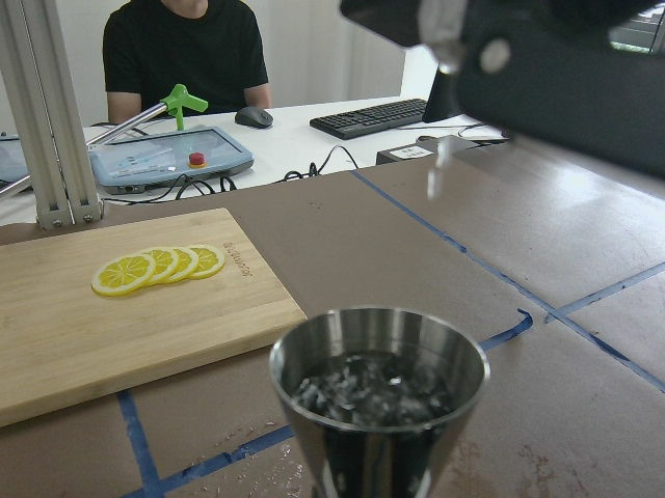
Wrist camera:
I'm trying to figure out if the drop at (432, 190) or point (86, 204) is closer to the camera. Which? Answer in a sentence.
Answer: Checking the drop at (432, 190) against point (86, 204), the one with less depth is point (86, 204).
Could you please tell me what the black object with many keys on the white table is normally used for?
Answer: Typing on a computer
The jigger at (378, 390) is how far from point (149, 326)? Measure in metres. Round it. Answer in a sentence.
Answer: Between point (149, 326) and the jigger at (378, 390), the distance is 0.32 meters.
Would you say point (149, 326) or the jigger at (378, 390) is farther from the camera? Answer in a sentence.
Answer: Between point (149, 326) and the jigger at (378, 390), the one lying at greater depth is point (149, 326).
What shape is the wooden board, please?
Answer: The wooden board is a flat rectangle.
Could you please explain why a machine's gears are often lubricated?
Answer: Lubrication reduces friction and wear between the gear teeth as they move.
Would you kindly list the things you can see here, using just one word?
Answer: Assortment
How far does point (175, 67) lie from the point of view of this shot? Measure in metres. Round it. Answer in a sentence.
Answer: Point (175, 67) sits 1.39 meters from the camera.
